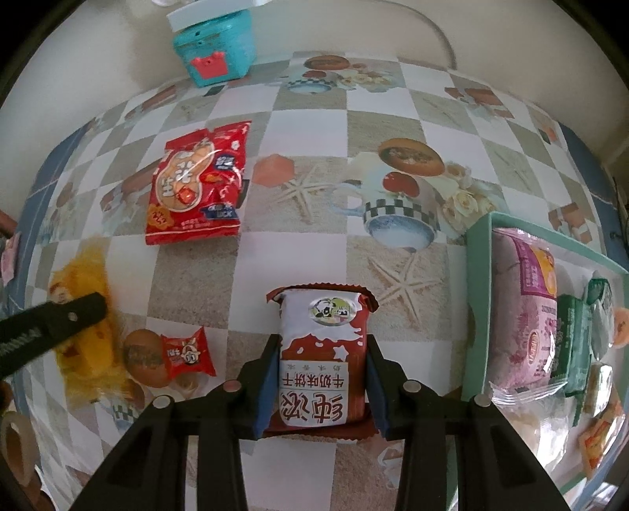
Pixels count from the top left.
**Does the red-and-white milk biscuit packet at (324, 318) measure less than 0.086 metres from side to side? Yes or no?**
yes

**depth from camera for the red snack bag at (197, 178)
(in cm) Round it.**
12 centimetres

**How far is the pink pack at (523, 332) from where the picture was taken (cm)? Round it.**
9 centimetres

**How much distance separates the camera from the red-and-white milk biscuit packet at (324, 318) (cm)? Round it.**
10 centimetres

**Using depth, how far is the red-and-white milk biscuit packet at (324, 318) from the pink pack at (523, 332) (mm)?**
105 millimetres

